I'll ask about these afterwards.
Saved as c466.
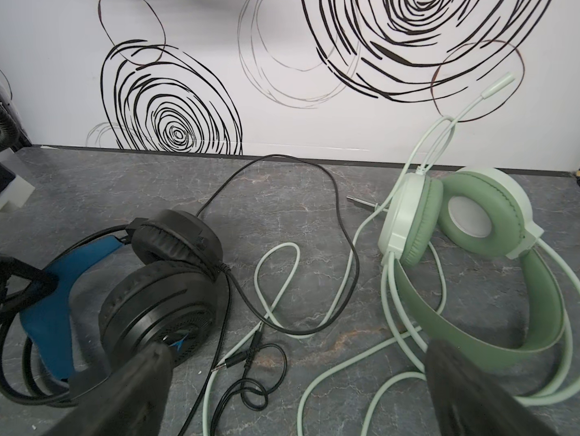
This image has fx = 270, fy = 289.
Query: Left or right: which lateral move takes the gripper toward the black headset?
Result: Left
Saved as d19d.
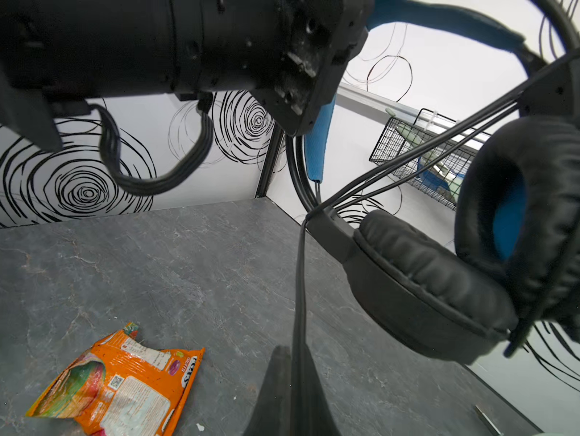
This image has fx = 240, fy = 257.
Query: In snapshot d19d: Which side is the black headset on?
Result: Right
